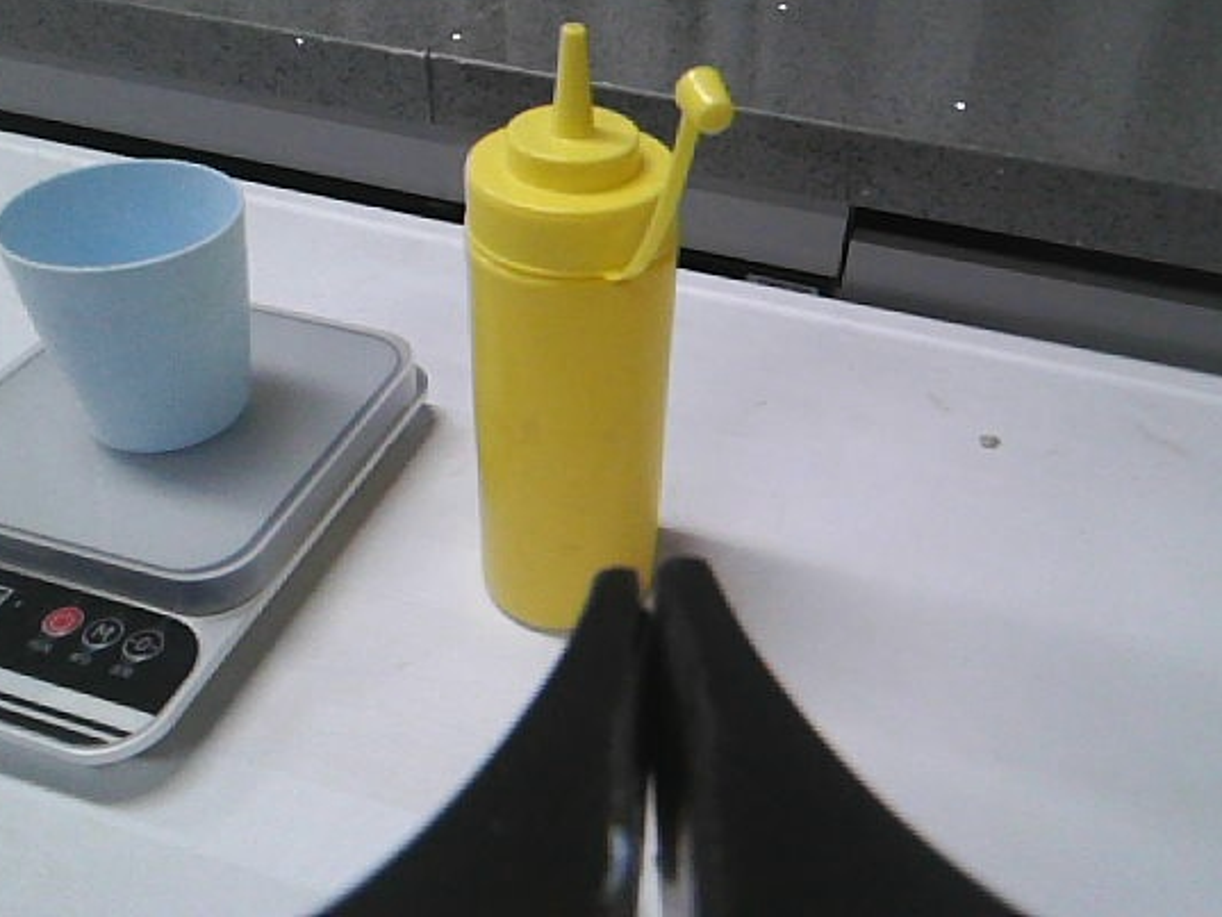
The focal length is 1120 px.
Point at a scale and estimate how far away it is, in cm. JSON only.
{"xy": [98, 576], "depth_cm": 36.4}
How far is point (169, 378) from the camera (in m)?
0.375
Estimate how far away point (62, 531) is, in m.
0.366
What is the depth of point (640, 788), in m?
0.083
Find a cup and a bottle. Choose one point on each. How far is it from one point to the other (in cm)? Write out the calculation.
Cup: at (164, 369), depth: about 37.2 cm
Bottle: at (574, 194), depth: about 30.1 cm
Difference in the image plane: about 14.8 cm
Depth difference = 37.2 - 30.1 = 7.1 cm
Straight-line distance = sqrt(difference in the image plane^2 + depth difference^2) = sqrt(14.8^2 + 7.1^2) = 16.4 cm
